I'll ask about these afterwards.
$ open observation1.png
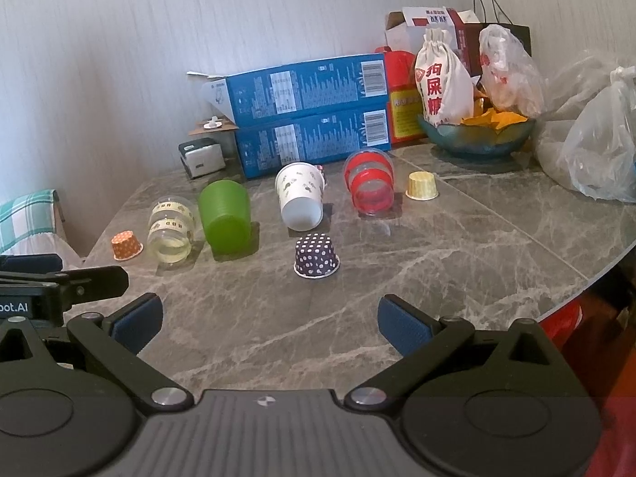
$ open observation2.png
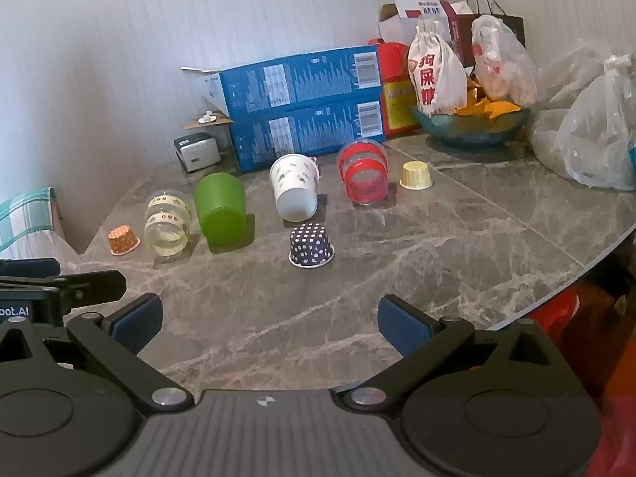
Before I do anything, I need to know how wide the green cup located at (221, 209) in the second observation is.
Around 6.1 cm across.

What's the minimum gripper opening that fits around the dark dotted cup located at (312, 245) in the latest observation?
4.4 cm or so.

